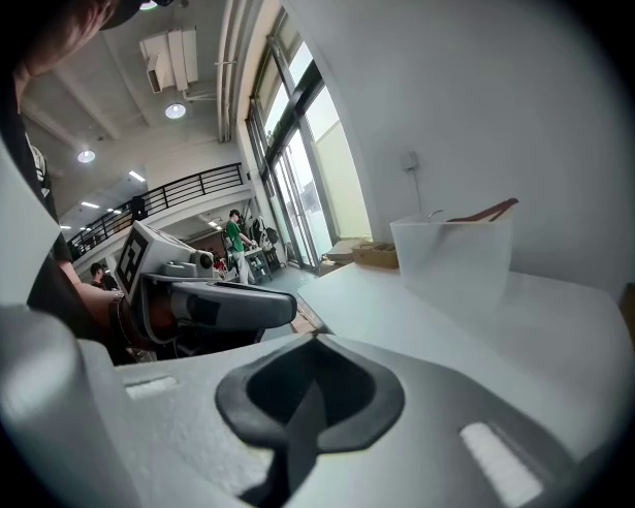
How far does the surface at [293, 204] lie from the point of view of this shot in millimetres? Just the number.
2859
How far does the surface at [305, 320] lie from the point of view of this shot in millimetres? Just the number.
1015
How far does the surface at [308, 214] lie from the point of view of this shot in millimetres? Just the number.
2617
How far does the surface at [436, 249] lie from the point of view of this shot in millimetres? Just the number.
386
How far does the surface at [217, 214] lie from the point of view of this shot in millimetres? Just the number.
4588
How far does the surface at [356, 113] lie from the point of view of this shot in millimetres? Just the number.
808
